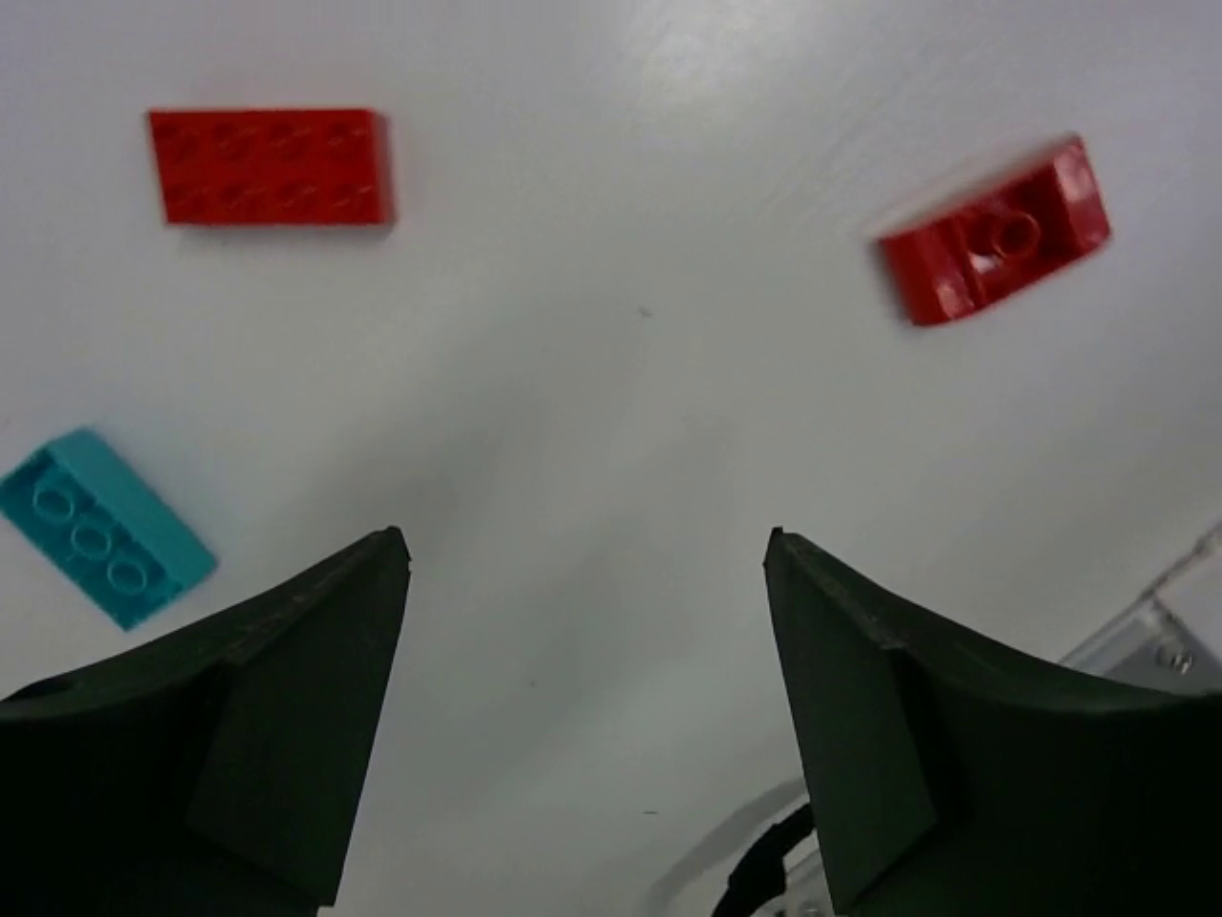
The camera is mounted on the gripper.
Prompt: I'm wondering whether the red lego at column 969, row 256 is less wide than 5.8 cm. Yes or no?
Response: Yes.

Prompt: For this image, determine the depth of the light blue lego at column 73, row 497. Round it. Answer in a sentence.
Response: The range from the camera to the light blue lego at column 73, row 497 is 24 cm.

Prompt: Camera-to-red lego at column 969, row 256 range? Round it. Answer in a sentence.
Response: Seen from the camera, the red lego at column 969, row 256 lies at a depth of 22 cm.

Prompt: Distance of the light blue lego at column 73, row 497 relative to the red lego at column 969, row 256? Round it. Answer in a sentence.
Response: The distance of the red lego at column 969, row 256 from the light blue lego at column 73, row 497 is about 29 cm.

